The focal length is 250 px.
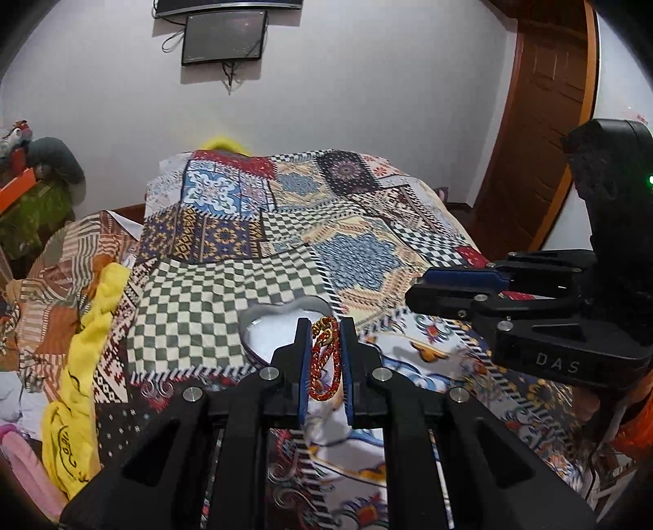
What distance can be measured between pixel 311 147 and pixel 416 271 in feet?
4.113

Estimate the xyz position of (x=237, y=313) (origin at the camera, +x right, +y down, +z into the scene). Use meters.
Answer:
(-0.108, 0.062, 0.285)

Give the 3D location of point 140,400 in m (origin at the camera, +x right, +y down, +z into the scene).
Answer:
(-0.198, 0.147, 0.180)

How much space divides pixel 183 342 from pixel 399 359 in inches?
9.14

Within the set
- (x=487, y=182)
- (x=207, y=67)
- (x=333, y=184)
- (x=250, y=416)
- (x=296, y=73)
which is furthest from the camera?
(x=487, y=182)

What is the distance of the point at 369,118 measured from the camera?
1331 millimetres

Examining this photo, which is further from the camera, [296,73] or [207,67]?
[296,73]

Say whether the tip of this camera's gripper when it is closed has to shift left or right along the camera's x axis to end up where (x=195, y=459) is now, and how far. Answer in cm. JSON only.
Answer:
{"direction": "left", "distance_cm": 3.5}

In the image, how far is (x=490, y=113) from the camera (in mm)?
1492

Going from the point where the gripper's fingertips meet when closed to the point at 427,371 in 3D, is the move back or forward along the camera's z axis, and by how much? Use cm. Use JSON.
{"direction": "forward", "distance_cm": 7.8}

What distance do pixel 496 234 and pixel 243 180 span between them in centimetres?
198.1

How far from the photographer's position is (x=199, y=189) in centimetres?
45.4

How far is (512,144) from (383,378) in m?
2.223

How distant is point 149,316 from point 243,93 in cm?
123.2

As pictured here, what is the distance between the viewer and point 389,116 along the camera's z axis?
1348mm

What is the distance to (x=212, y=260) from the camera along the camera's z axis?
1.225 feet

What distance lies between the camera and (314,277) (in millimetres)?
334

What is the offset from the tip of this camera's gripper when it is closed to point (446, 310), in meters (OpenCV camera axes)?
(0.066, -0.009, -0.005)

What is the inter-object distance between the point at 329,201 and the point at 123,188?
131.2 cm

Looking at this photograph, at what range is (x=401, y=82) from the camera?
120.4 cm

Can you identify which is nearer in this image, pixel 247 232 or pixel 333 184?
pixel 247 232

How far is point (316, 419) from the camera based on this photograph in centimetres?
19.0

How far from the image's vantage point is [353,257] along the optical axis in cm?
37.9

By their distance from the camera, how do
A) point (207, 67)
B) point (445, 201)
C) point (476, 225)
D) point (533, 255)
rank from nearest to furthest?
point (533, 255)
point (207, 67)
point (445, 201)
point (476, 225)

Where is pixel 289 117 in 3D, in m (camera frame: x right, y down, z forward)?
(-0.208, -0.792, 1.194)

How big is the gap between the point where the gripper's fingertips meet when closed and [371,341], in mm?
140

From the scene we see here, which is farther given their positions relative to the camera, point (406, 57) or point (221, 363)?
point (406, 57)
